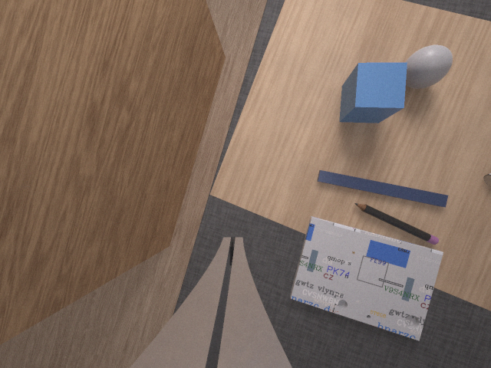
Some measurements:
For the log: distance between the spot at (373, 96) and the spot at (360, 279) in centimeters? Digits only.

21.2

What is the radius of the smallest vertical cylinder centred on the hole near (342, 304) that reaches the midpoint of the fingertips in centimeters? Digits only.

15.4

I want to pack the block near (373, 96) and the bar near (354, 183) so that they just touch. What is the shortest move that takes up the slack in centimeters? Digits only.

6.7

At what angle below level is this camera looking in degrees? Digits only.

83

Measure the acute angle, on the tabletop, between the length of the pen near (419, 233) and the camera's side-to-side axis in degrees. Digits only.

26

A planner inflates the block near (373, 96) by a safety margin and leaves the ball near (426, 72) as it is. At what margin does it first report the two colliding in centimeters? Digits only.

1.5

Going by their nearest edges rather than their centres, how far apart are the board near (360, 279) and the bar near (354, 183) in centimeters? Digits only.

4.6

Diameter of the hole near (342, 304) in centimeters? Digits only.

1.1

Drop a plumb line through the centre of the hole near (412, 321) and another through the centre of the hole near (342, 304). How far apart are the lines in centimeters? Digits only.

7.9

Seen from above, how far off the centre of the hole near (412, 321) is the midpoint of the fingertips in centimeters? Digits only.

22.7

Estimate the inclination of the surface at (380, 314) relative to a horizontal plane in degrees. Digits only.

0

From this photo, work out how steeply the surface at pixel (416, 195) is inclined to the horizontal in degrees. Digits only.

0

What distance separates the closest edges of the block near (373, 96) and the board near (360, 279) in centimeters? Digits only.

12.8

